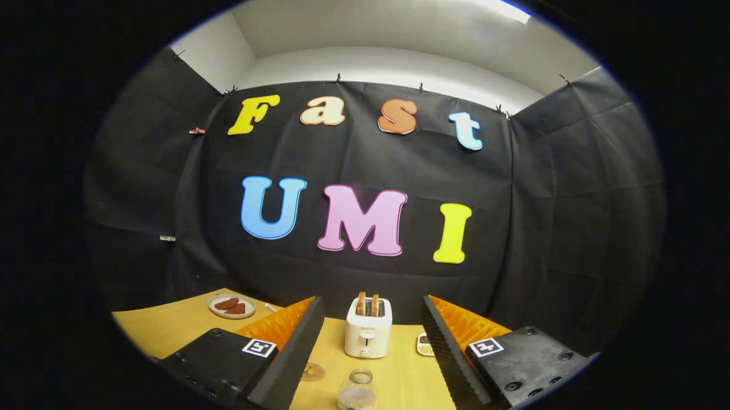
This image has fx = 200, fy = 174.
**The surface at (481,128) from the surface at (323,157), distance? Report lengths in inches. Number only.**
33.1

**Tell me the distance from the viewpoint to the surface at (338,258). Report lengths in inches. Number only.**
30.8

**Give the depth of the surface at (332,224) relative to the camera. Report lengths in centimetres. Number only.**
80.6

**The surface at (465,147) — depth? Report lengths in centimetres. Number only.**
87.0

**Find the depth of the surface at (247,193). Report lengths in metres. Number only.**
0.863

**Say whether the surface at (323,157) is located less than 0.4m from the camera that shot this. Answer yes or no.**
No

